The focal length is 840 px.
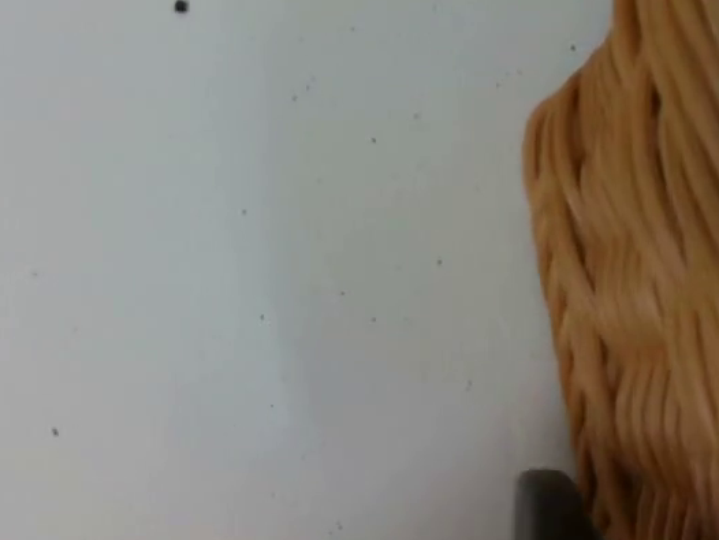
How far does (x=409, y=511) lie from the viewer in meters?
0.153

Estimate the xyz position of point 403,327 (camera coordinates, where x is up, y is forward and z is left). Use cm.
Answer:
(-1.1, 15.7, -0.8)

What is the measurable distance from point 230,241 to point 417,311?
0.037 meters

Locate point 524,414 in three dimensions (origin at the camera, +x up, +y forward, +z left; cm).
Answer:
(-2.8, 16.1, -3.2)

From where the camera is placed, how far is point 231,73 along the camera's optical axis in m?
0.155

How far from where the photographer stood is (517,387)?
0.161m

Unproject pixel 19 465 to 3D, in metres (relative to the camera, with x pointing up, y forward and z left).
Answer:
(-0.031, 0.134, 0.053)

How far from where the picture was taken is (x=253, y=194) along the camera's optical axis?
0.504ft

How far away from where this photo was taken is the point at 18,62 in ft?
0.466

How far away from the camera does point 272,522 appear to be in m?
0.147

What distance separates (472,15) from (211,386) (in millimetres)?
86

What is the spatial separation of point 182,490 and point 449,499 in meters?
0.049

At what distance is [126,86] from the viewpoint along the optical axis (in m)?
0.148

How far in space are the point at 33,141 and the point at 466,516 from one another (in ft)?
0.330

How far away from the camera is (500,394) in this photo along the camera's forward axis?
160mm

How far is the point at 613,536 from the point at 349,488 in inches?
1.94

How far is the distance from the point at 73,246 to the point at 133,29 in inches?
1.57

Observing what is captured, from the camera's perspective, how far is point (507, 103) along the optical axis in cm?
16.3
